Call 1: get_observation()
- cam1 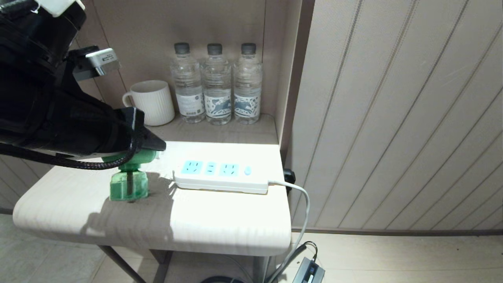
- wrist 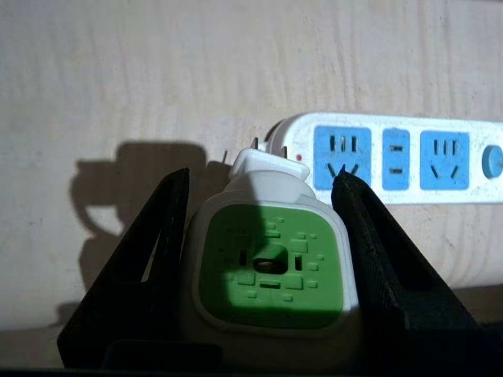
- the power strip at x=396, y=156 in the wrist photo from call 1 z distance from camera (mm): 208
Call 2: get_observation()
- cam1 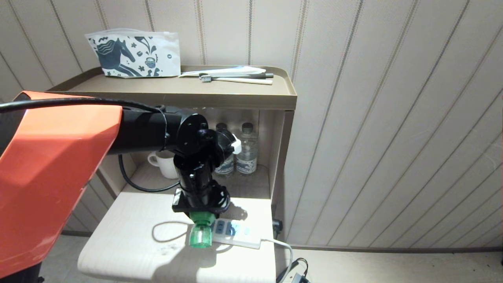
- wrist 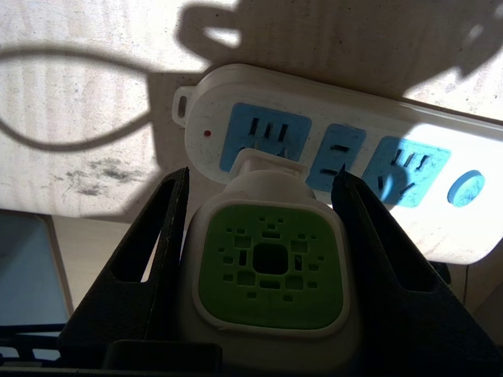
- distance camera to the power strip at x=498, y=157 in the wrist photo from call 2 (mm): 170
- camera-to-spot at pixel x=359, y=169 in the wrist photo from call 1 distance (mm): 203
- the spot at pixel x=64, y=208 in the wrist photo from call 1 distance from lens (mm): 193
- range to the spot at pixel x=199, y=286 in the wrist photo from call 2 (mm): 78
